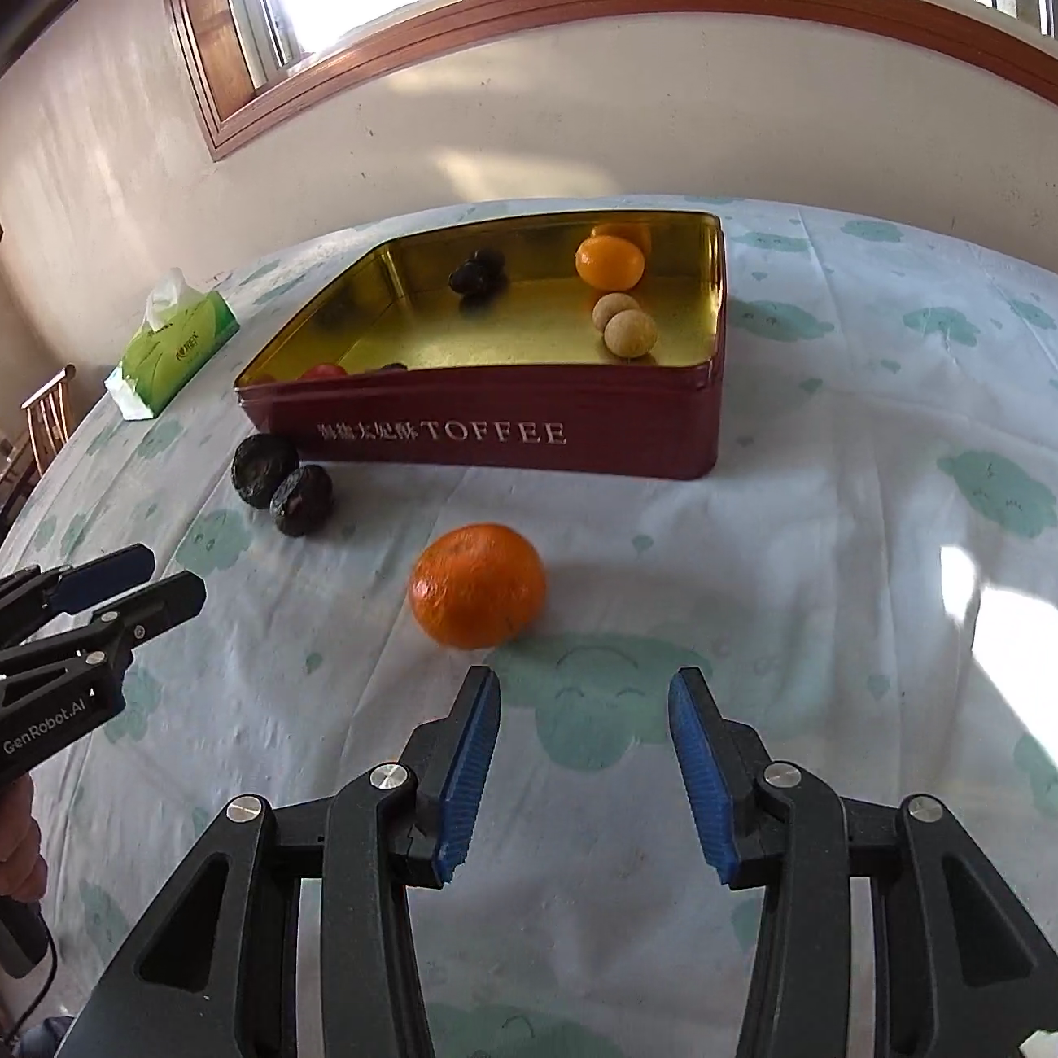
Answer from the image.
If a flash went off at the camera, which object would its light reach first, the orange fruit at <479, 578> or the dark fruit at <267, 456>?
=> The orange fruit.
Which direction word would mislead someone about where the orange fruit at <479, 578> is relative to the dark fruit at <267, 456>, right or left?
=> Left.
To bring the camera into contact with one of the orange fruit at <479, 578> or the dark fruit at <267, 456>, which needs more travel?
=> The dark fruit.
